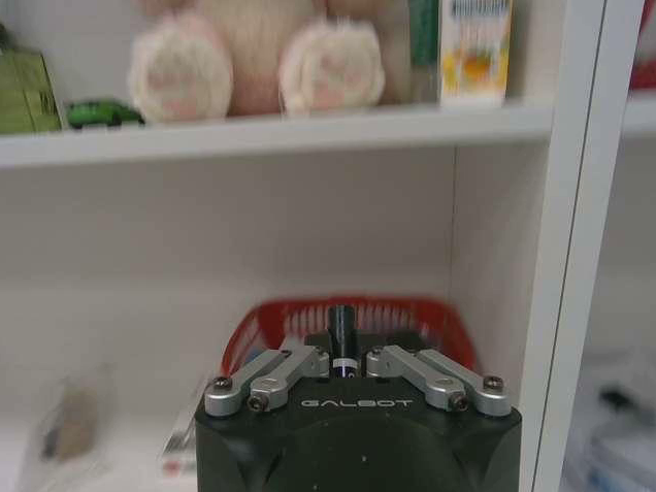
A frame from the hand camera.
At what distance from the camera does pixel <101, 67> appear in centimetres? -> 44.1 cm
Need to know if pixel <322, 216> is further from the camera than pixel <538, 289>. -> yes
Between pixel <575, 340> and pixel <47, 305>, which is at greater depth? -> pixel <47, 305>
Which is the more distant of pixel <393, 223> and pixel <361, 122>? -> pixel <393, 223>
